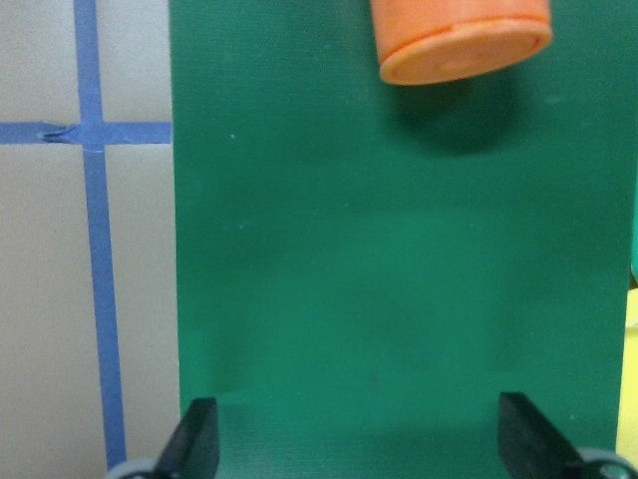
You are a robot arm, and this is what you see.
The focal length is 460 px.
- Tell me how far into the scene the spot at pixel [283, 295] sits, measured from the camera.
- 5.9 inches
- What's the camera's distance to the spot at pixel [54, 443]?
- 9.1 inches
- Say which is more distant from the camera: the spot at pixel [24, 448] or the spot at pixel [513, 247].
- the spot at pixel [24, 448]
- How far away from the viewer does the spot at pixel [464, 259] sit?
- 5.9 inches
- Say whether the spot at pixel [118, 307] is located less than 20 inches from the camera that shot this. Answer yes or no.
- yes
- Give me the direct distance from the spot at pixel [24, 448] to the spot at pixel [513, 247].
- 9.8 inches
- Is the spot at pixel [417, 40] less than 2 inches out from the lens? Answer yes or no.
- no
